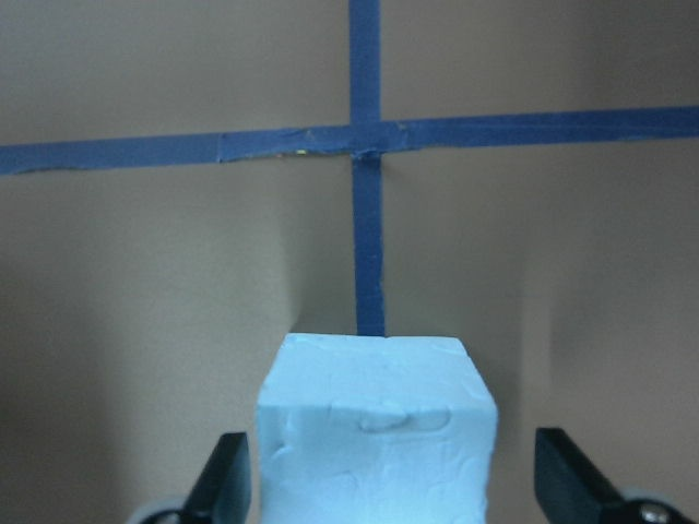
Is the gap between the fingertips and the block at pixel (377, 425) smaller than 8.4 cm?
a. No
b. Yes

b

